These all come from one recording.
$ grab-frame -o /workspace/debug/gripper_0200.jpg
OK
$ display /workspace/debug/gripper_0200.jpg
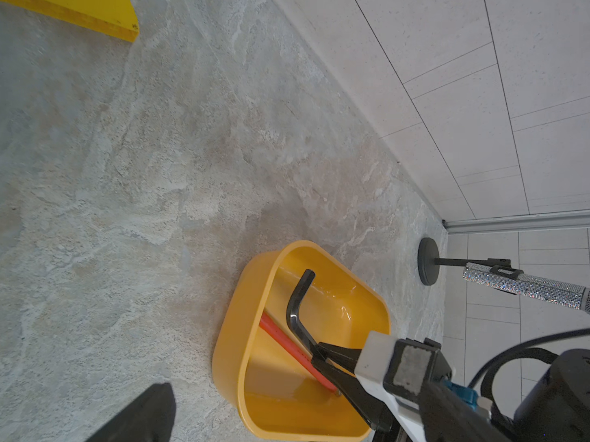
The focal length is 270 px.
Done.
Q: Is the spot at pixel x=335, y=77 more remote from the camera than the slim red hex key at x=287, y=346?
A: yes
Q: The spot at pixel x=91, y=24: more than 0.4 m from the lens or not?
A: no
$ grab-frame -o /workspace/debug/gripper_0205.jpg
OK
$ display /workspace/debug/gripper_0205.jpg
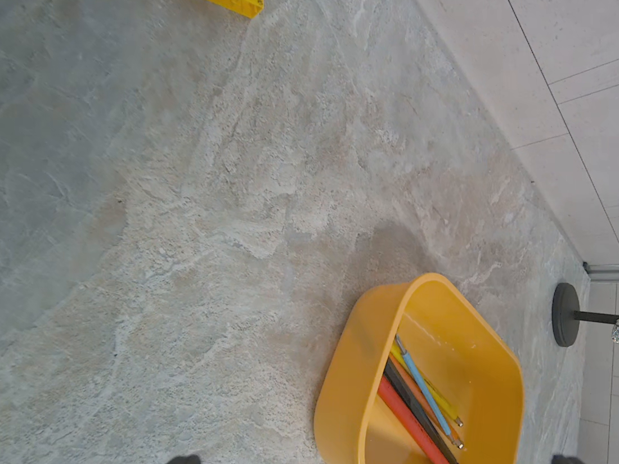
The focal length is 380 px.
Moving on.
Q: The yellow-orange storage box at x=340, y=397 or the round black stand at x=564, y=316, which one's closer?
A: the yellow-orange storage box
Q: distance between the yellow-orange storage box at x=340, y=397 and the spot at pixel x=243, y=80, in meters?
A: 0.209 m
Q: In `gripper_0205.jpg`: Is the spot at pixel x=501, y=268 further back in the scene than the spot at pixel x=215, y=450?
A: yes
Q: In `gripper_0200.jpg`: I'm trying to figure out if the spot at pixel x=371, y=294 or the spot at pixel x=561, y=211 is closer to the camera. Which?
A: the spot at pixel x=371, y=294
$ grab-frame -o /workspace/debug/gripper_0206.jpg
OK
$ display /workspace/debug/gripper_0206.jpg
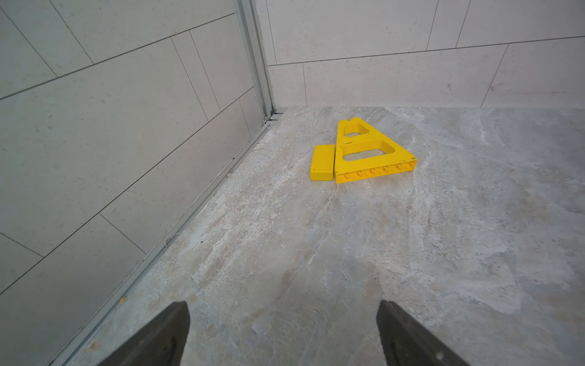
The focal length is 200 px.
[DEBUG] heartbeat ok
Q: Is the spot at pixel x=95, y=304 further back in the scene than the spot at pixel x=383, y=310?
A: yes
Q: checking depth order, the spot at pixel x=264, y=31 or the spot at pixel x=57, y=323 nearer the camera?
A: the spot at pixel x=57, y=323
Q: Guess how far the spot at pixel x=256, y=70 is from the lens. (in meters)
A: 0.438 m
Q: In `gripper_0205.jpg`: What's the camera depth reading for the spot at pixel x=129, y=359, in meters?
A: 0.213 m
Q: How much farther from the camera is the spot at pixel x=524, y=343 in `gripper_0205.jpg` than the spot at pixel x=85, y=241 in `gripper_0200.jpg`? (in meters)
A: 0.329 m
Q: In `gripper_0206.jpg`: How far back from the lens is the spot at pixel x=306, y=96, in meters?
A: 0.448 m
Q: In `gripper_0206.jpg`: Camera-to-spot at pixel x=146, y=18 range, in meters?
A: 0.256 m
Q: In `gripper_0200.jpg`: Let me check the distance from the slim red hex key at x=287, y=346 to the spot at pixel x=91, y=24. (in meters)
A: 0.311 m
